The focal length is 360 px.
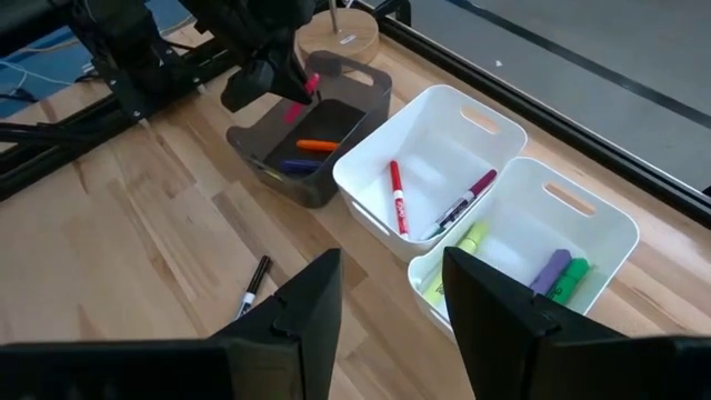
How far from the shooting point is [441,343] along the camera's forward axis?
1.213ft

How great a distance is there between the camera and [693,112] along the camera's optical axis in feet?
5.119

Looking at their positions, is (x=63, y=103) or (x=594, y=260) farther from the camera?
(x=63, y=103)

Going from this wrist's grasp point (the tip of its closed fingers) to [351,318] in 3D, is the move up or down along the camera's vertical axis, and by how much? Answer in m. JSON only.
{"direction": "down", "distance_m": 0.109}

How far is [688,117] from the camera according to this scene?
1549 millimetres

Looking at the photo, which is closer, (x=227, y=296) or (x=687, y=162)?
(x=227, y=296)

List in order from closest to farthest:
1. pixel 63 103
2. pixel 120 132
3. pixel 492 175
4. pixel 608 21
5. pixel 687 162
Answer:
pixel 492 175
pixel 120 132
pixel 63 103
pixel 687 162
pixel 608 21

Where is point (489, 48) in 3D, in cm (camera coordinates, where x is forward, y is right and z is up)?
(187.0, 66.3, 79.6)

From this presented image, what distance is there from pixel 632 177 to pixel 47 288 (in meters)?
0.741

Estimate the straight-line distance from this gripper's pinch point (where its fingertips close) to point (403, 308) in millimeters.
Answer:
302

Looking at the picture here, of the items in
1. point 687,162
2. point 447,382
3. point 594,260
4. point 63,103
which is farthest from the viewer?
point 687,162

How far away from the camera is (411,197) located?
1.509 feet

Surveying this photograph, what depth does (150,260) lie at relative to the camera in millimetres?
452

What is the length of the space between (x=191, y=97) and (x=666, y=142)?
1.794 metres

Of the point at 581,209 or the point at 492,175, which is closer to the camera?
the point at 581,209

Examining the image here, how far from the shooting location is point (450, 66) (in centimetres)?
56.8

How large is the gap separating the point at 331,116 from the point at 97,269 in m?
0.374

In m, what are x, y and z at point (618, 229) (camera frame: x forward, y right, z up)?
(0.351, 0.252, -0.028)

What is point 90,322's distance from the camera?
417 millimetres

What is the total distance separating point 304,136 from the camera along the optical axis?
0.532 metres

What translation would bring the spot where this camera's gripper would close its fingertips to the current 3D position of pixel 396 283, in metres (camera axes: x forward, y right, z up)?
(0.298, 0.028, -0.075)

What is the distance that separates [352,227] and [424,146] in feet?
0.501

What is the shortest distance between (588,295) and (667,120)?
1.705m

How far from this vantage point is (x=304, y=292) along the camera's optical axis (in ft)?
0.249

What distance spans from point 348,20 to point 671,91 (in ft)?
5.788

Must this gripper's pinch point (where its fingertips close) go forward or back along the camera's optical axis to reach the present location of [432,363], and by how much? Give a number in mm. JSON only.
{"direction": "forward", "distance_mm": 252}

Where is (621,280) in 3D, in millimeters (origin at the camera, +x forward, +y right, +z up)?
(386, 280, -86)
